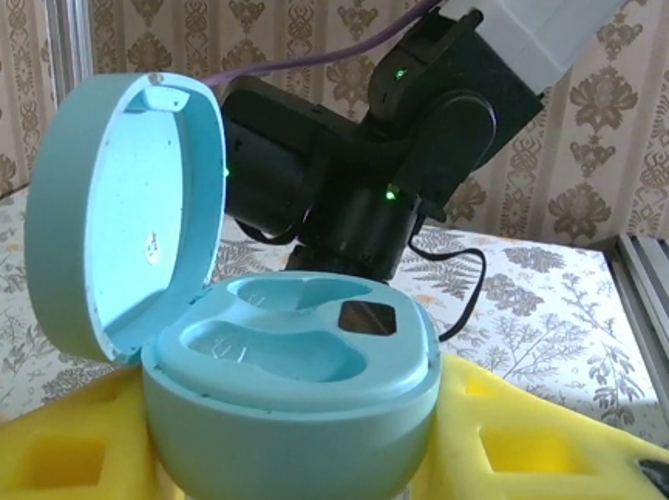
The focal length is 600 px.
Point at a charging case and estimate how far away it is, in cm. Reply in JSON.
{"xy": [291, 385], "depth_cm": 6.6}
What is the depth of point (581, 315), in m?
0.540
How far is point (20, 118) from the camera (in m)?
0.789
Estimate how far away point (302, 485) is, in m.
0.065
